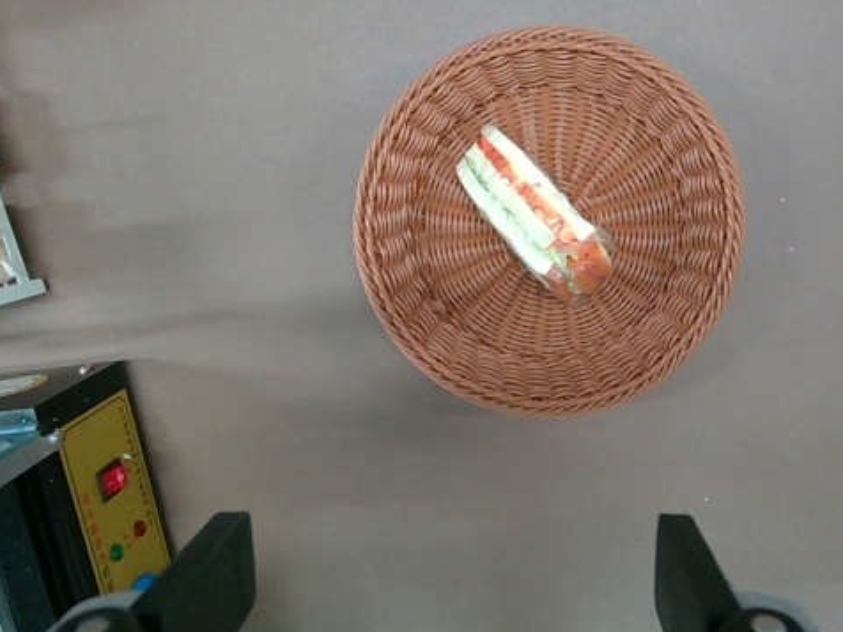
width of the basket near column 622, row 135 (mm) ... 288
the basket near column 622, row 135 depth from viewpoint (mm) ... 541
